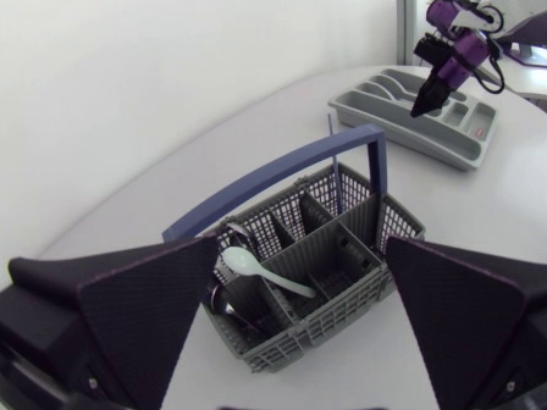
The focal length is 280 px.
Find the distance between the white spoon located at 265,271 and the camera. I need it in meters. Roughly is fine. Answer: 0.27 meters
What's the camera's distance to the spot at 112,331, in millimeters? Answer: 51 millimeters
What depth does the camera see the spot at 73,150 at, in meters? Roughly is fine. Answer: 0.51 meters
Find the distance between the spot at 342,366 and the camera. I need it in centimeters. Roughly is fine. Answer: 28 centimeters
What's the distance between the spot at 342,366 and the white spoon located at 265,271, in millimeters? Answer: 154 millimeters
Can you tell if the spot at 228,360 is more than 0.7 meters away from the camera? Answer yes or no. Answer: no
